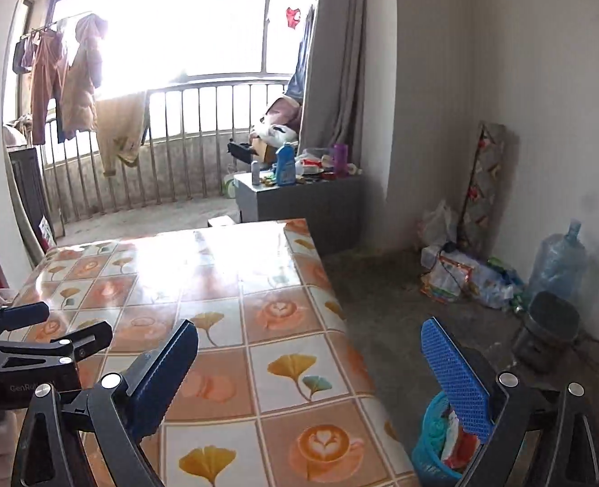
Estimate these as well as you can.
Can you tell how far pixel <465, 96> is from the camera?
116 cm

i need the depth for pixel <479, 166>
112 cm

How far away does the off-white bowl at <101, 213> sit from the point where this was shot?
I don't see an off-white bowl.

